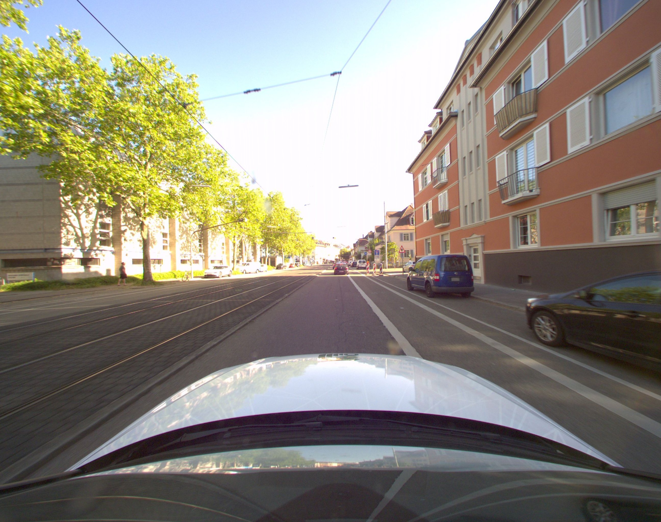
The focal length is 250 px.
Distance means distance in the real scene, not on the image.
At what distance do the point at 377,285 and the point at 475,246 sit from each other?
638 centimetres

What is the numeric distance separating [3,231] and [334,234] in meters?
35.8

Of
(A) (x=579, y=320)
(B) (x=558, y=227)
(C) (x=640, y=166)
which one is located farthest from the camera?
(B) (x=558, y=227)

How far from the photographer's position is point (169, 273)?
1096 inches

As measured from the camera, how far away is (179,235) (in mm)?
31812

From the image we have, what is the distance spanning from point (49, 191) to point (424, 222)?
1178 inches

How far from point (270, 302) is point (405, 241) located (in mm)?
40525

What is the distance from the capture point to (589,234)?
8039mm

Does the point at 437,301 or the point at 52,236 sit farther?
the point at 52,236

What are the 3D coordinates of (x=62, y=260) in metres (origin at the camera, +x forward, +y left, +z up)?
(18.45, 20.32, -0.07)

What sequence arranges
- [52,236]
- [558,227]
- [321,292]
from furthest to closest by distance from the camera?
[52,236]
[321,292]
[558,227]

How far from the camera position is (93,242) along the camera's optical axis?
2057cm

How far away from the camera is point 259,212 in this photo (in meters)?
35.3

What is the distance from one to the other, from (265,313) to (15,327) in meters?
5.94

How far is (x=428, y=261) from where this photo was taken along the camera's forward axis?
1067cm

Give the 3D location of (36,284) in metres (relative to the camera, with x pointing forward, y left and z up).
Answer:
(17.39, 20.97, -1.75)

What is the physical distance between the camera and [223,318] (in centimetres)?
649

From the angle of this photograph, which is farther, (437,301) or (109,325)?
(437,301)

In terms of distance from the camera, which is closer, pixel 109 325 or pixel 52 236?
pixel 109 325

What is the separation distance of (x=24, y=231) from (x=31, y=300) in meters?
9.75

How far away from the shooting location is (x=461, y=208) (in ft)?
52.9

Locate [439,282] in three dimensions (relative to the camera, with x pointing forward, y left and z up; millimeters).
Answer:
(9980, -4206, -896)

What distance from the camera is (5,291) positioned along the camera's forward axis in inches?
673
